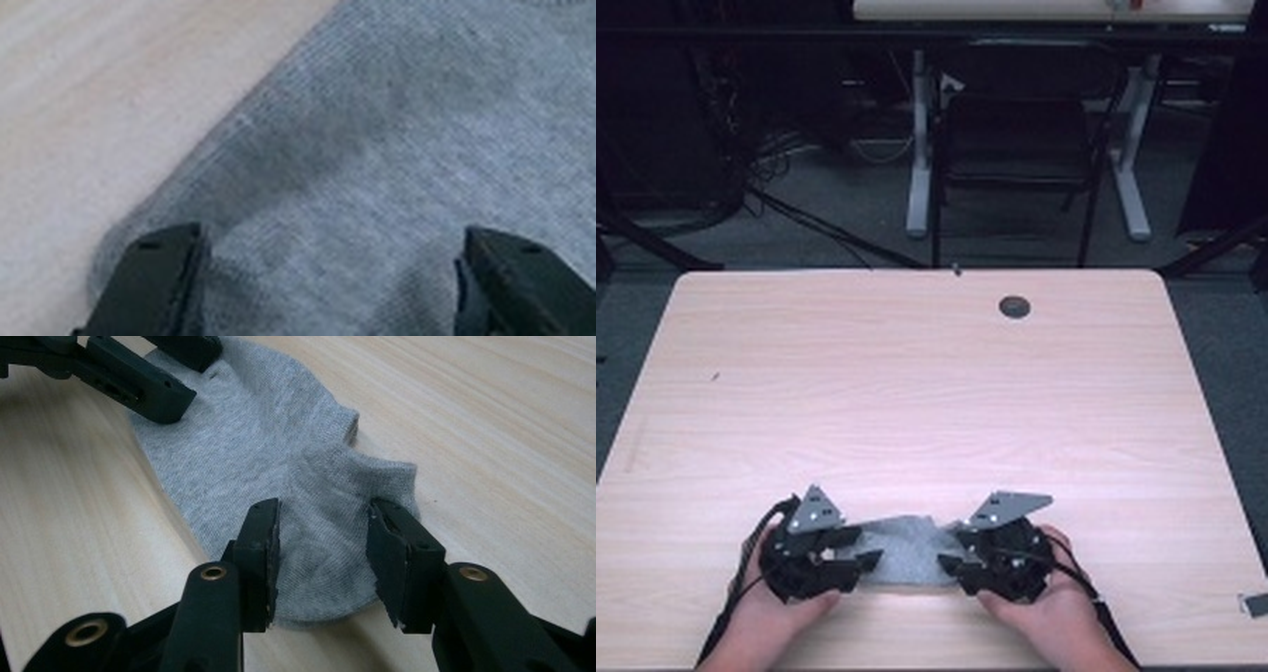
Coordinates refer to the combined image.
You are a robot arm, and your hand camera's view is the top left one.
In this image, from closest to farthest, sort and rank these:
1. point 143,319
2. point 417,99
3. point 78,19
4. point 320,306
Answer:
point 143,319, point 320,306, point 417,99, point 78,19

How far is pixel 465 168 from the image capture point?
121 mm

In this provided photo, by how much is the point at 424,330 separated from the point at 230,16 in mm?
79

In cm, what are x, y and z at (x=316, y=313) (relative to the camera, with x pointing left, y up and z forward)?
(-0.3, -2.0, 10.0)

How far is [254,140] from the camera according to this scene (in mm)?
109

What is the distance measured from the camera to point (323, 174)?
116mm

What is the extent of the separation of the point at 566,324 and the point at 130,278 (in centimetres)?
4.6

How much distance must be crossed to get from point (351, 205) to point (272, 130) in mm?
16

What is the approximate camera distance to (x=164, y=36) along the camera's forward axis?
0.482ft

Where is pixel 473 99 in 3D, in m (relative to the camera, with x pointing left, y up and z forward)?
(-0.029, 0.011, 0.128)

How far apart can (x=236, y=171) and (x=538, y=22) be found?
68 mm

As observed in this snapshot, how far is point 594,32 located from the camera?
0.487 feet

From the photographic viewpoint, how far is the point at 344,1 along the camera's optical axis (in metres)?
0.136

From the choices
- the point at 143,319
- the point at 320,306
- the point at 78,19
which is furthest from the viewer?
the point at 78,19

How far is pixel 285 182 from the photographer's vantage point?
0.113 m

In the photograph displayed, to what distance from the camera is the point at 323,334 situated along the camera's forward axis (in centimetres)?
9.9

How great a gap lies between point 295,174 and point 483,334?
0.037m

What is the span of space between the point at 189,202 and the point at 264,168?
0.013m

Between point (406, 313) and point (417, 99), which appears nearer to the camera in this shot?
point (406, 313)

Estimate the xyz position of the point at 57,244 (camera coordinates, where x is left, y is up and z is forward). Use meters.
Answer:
(0.039, -0.012, 0.121)

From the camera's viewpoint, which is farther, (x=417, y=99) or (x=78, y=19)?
(x=78, y=19)

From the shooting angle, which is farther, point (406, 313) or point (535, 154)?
point (535, 154)

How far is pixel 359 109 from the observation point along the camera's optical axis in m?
0.118
